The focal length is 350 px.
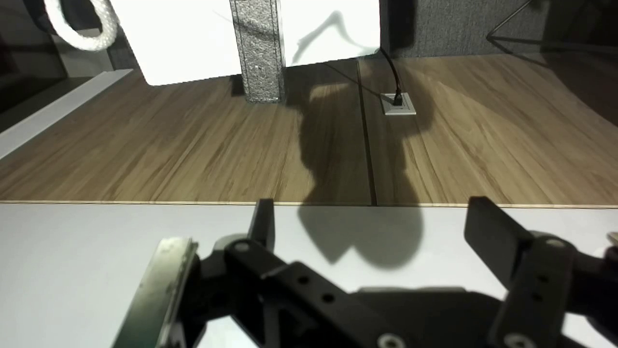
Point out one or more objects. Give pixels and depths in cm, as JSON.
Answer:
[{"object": "wood panel", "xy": [193, 144], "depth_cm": 89.0}, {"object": "plugged socket", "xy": [399, 108], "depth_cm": 98.7}, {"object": "block", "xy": [260, 53], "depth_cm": 39.5}]

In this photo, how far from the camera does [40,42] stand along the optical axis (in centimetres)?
137.2

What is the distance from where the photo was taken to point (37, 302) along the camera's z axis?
0.521 meters

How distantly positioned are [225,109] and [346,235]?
0.623 meters

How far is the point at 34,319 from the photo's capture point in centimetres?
49.8

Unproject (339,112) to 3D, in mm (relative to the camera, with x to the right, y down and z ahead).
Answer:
(85, -171, 989)

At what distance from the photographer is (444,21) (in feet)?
4.232

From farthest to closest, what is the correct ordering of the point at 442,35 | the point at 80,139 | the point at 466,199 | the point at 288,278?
the point at 442,35 → the point at 80,139 → the point at 466,199 → the point at 288,278

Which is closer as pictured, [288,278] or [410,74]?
[288,278]

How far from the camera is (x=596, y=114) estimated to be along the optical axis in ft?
2.892

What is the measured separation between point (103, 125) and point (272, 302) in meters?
1.108

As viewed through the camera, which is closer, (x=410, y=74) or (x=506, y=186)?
(x=506, y=186)

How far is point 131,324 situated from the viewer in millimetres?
80

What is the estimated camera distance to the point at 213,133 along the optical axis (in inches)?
36.74

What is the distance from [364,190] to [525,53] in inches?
40.23

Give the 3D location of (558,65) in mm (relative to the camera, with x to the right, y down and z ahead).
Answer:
(832, -361, 1178)

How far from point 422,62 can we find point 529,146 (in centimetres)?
63.0

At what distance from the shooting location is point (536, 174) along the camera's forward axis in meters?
0.698
